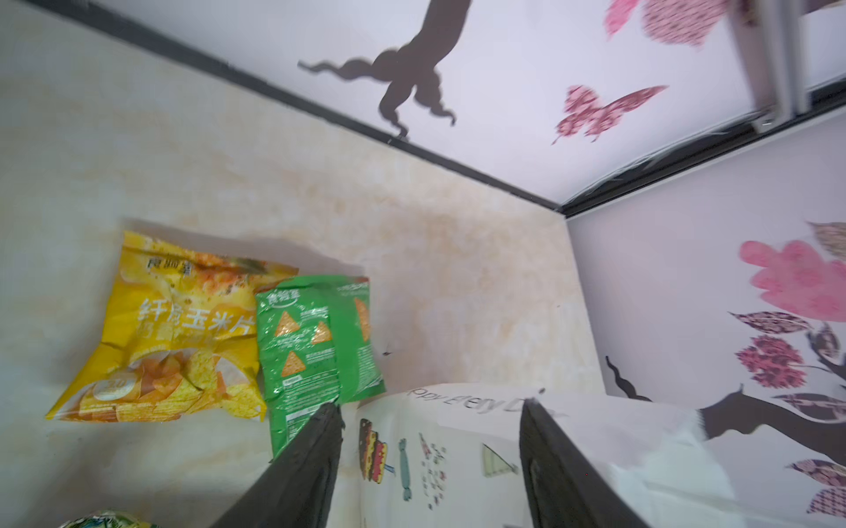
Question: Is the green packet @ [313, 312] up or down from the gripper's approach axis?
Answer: down

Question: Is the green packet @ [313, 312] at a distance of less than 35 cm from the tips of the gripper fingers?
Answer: yes

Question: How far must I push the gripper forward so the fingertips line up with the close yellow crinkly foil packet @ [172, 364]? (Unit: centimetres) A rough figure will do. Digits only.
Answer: 11

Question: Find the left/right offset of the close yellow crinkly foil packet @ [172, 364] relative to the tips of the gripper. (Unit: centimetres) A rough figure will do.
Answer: left: 19

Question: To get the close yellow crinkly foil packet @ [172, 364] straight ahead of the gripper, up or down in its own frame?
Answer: down

